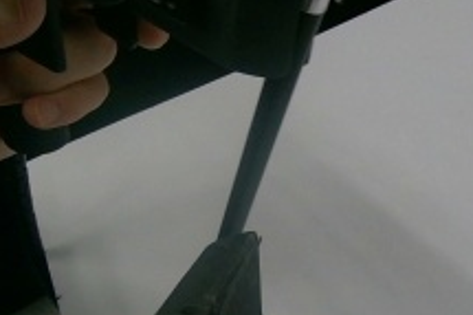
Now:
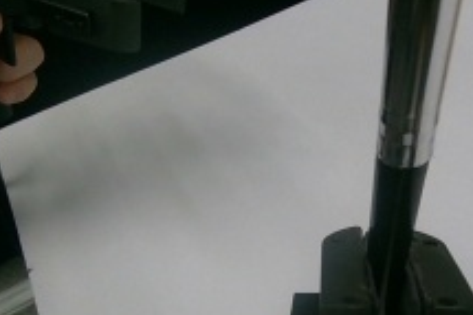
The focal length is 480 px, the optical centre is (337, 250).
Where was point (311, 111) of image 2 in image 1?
[351, 128]
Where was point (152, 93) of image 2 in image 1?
[185, 119]
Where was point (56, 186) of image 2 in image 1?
[88, 211]
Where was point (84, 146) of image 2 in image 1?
[117, 172]
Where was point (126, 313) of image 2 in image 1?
out of view
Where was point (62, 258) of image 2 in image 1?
[96, 283]
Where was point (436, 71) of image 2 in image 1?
moved
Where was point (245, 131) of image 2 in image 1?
[283, 150]
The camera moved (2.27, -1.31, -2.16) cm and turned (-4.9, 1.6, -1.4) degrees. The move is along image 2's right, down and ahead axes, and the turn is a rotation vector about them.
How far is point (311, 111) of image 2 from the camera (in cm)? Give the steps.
Same point in image 1: (351, 128)
Lens distortion: small
Without the rotation = (351, 128) rotated by (4.9, -1.6, 1.4) degrees = (341, 84)
Parallax in x = 341 - 311 = 30 px
Pixels from centre = 341 - 337 = 4 px
Depth = (focal length × move right - pixels from centre × move ahead) / parallax = (480 × 2.27 - 4 × (-2.16)) / 30 = (1089.6 - (-8.64)) / 30 = 1098.24 / 30 = 36.6 cm
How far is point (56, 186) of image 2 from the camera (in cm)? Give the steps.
Same point in image 1: (88, 211)
Lens distortion: small
Without the rotation = (88, 211) rotated by (4.9, -1.6, 1.4) degrees = (69, 162)
Parallax in y = 162 - 186 = -24 px
Pixels from centre = 162 - 250 = -88 px
Depth = (focal length × move down - pixels from centre × move ahead) / parallax = (480 × (-1.31) - (-88) × (-2.16)) / (-24) = (-628.8 - 190.08) / (-24) = -818.88 / (-24) = 34.1 cm
